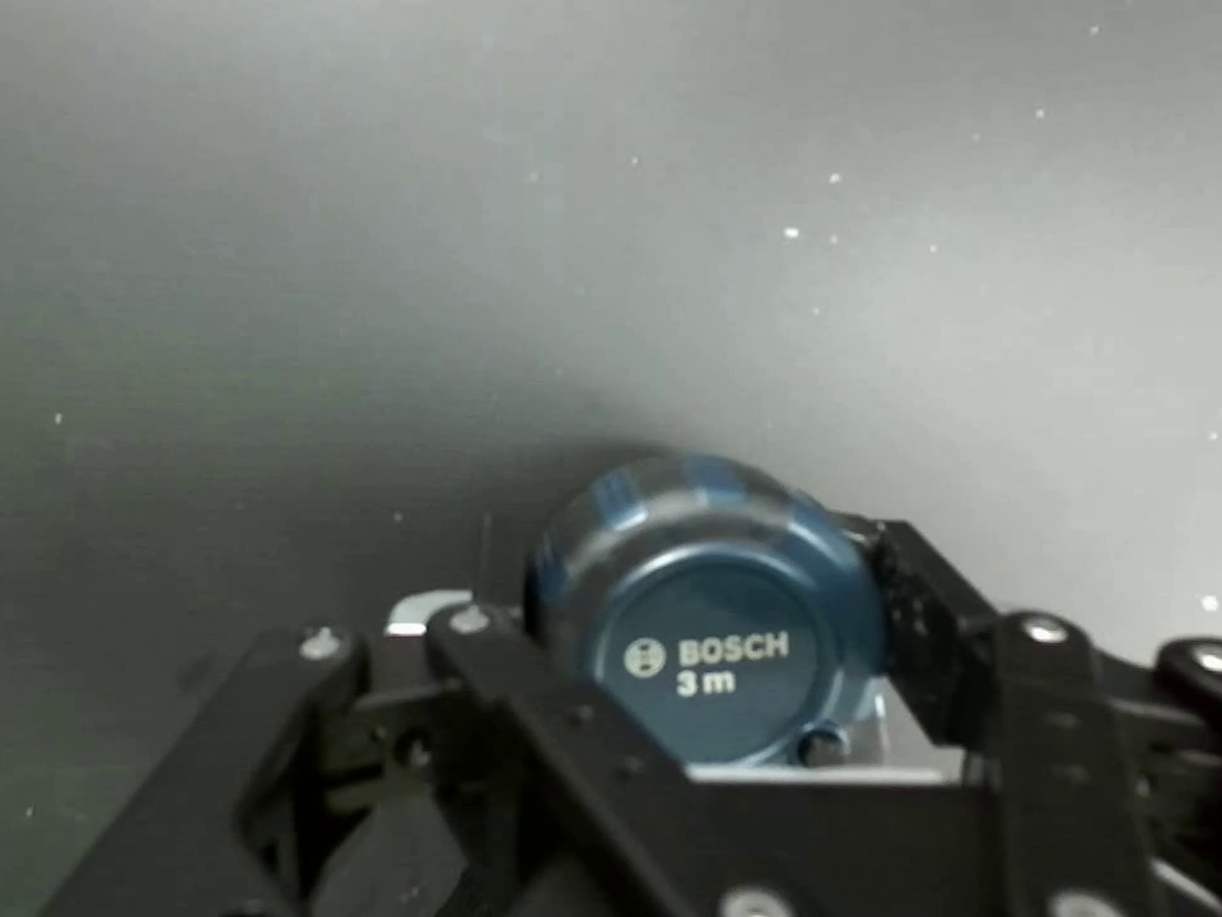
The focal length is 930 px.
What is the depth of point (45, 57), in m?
0.174
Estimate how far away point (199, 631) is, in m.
0.189
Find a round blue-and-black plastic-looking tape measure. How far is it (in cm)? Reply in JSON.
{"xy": [702, 600], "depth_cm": 14.8}
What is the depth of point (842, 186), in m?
0.183
